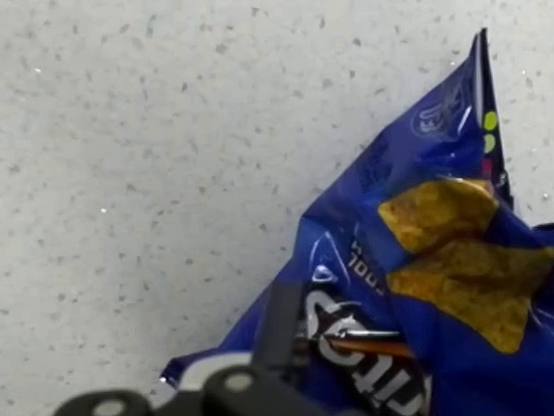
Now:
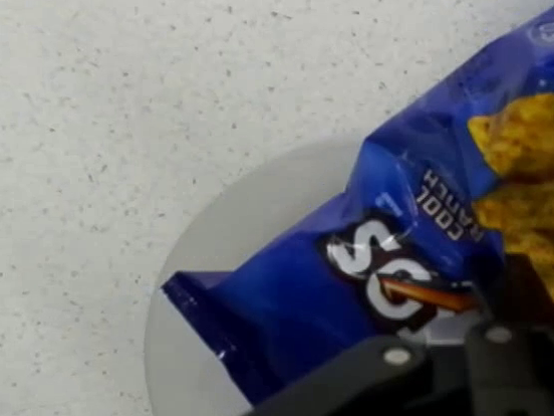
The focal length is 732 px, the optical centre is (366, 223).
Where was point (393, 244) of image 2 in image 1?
moved
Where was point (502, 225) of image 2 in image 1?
moved
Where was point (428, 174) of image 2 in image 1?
moved
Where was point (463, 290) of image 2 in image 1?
moved
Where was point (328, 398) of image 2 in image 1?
on the gripper
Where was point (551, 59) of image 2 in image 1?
moved
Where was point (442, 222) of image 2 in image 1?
moved
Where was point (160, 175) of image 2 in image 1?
out of view
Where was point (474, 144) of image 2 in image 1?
moved
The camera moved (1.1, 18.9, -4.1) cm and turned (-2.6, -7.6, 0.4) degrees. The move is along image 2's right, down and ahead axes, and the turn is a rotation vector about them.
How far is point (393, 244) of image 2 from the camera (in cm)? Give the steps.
Match in image 1: it moved, so can't triangulate
Estimated depth ~ 16.6 cm
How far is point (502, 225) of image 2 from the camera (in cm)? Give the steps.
Match in image 1: it moved, so can't triangulate
Estimated depth ~ 16.0 cm
